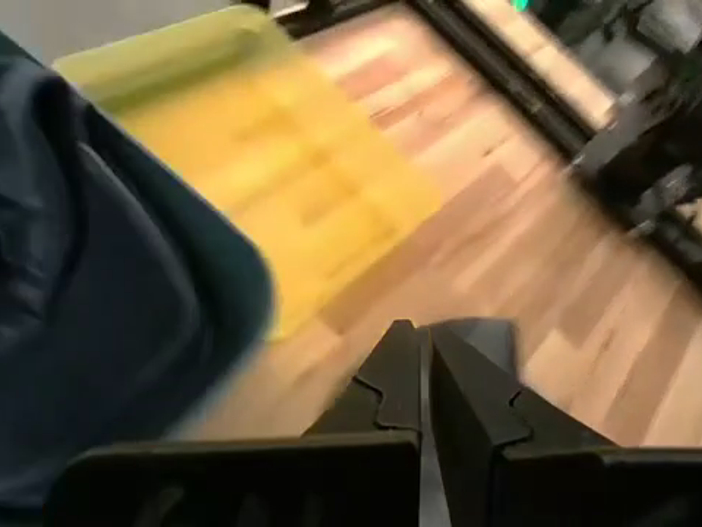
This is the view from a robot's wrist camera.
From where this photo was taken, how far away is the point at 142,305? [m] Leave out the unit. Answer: 0.291
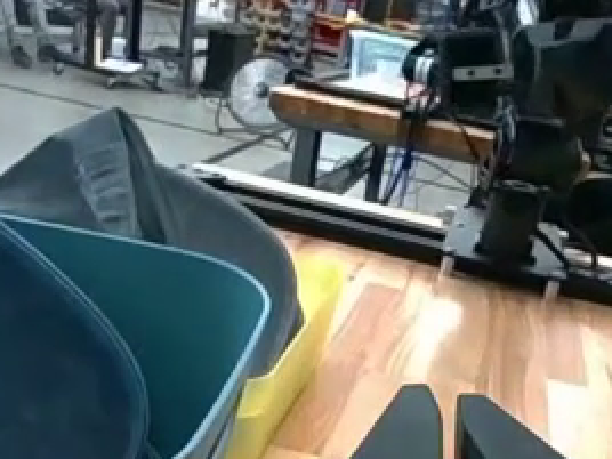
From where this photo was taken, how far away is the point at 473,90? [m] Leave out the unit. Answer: 0.566
